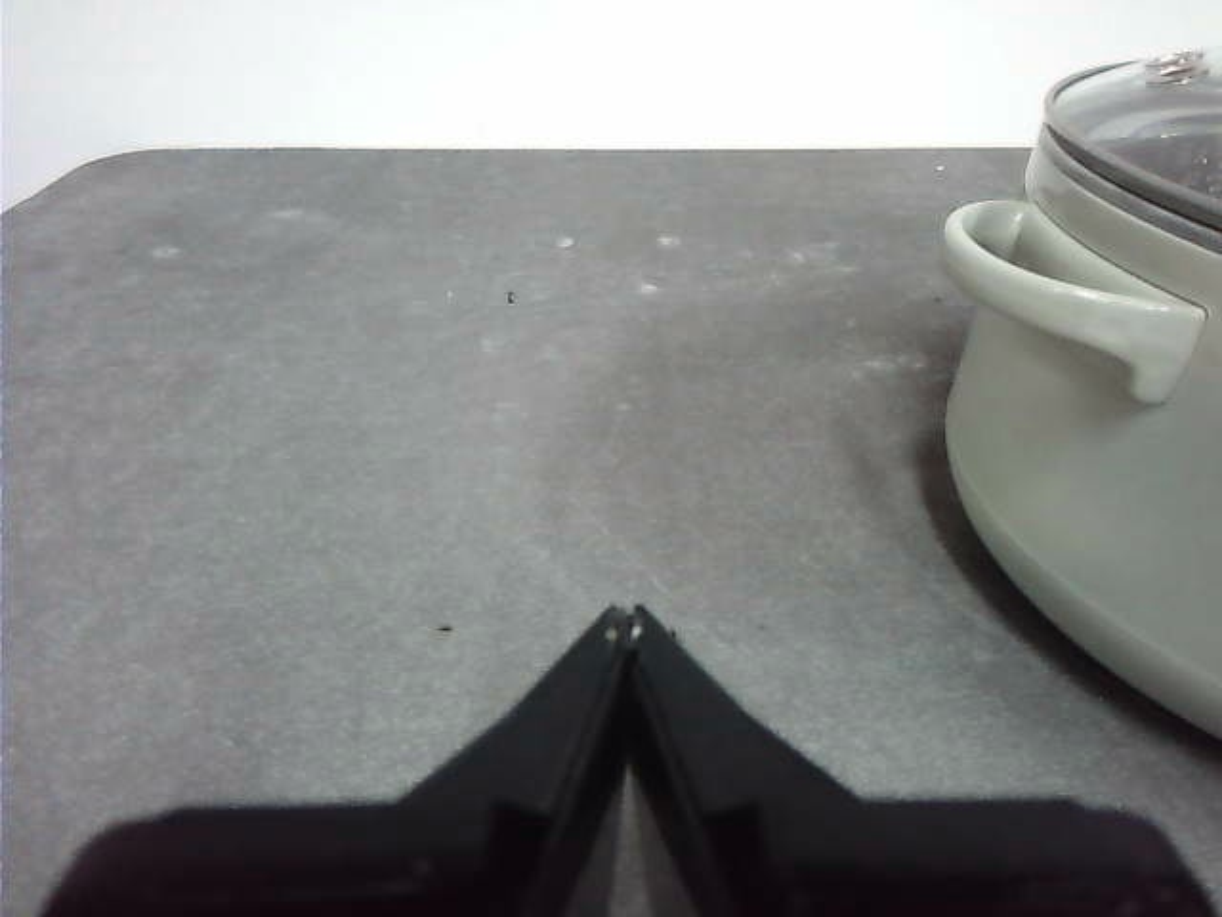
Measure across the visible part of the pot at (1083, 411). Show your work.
Real size ≈ 17.7 cm
Edge pixels: (1083, 73), (1083, 646)
Size in the image = 646 - 73 = 573 px
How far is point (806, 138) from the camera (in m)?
0.711
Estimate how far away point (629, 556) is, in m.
0.304
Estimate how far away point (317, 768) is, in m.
0.233
